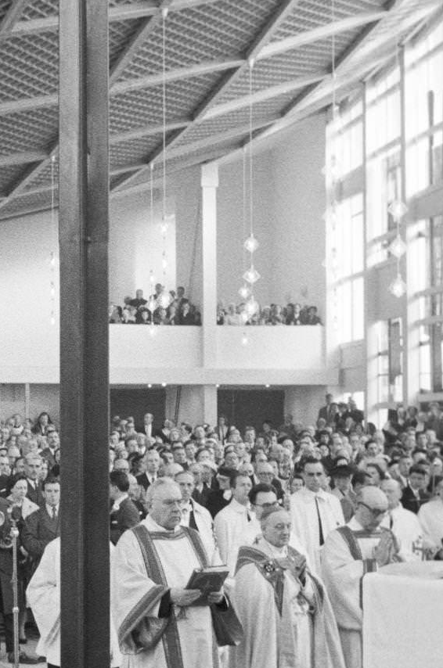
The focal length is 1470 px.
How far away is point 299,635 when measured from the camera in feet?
23.8

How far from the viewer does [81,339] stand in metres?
5.46

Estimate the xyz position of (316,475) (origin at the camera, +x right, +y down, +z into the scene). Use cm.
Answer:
(52, 78, 820)

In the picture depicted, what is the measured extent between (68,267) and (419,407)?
55.3 inches

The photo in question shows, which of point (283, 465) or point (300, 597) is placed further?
point (283, 465)

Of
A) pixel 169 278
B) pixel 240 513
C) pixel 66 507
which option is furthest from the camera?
pixel 169 278

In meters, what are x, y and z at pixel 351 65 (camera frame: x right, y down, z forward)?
(1.65, -3.45, 19.50)

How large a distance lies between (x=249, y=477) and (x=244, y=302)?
4.16m

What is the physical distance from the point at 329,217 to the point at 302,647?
6531mm

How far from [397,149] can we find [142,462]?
11.2ft

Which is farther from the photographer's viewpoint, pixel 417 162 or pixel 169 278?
pixel 169 278

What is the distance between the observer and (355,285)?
1101 cm

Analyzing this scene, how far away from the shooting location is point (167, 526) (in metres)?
6.82

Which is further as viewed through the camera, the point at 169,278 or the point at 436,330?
the point at 169,278

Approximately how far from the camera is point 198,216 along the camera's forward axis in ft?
48.3

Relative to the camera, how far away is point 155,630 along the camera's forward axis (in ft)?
21.6

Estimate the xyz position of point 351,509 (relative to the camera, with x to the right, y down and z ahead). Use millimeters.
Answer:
(699, 947, 7975)

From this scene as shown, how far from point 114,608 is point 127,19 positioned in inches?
461

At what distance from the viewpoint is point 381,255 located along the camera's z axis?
383 inches

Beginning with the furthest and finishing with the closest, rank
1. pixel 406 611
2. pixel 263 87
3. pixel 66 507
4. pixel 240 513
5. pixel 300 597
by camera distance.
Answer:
pixel 263 87, pixel 240 513, pixel 300 597, pixel 66 507, pixel 406 611

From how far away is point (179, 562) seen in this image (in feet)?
22.4

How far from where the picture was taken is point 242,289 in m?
13.7

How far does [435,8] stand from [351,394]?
3.62 m
